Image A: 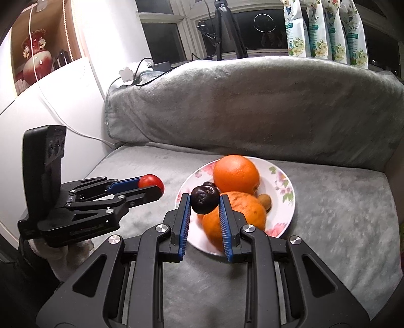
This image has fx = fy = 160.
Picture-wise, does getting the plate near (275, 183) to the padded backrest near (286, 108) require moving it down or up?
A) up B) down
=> A
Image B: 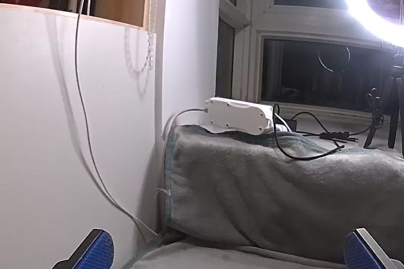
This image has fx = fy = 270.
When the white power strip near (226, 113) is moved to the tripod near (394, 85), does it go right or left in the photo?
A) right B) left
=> A
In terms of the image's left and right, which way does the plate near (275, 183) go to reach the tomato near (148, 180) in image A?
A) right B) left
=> B
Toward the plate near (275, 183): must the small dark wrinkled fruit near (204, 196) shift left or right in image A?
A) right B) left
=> A
